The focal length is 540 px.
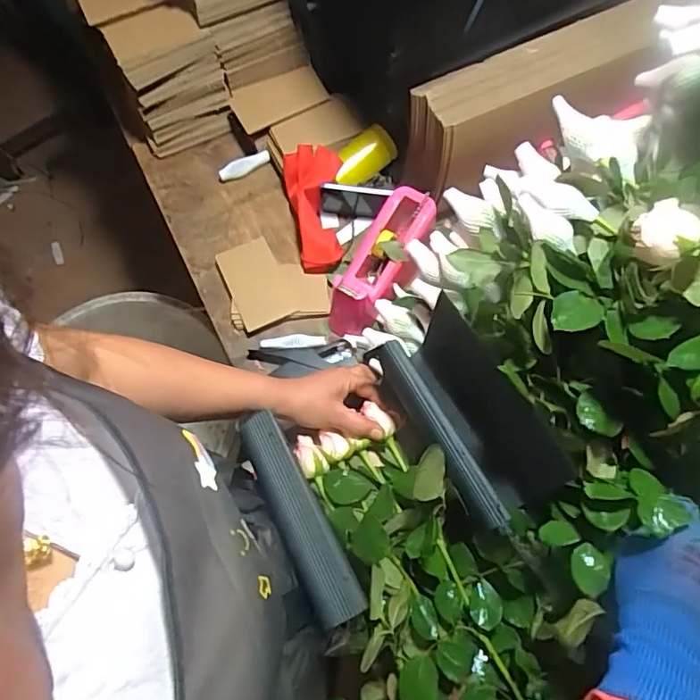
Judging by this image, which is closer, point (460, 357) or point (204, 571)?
point (204, 571)

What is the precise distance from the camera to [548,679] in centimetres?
57.0

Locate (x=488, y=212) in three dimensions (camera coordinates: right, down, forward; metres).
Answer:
(0.144, -0.143, 0.556)

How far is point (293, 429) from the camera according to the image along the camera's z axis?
2.084 feet

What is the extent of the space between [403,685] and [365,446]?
0.795ft

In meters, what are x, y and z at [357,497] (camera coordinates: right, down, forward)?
(0.009, 0.168, 0.609)

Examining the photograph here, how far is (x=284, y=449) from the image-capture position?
1.768 ft

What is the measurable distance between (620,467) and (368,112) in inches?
24.55

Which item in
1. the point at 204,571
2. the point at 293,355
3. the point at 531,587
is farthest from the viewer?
the point at 293,355

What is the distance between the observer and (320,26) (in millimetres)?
813

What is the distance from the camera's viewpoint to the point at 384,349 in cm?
55.4

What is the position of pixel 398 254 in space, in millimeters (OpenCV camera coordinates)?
(66, -131, 730)

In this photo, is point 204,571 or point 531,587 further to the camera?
point 531,587

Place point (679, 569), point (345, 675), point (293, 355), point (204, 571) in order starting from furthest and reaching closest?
1. point (293, 355)
2. point (345, 675)
3. point (679, 569)
4. point (204, 571)

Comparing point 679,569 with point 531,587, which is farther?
point 531,587

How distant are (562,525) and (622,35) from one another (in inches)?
23.66

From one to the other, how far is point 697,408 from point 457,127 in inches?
16.31

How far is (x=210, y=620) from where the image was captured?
281 millimetres

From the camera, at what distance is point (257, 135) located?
0.885 metres

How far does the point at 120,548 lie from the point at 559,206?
48.1 centimetres

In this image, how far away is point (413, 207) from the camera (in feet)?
2.430

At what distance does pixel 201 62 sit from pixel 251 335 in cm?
44.9

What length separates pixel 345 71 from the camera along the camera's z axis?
2.644 feet
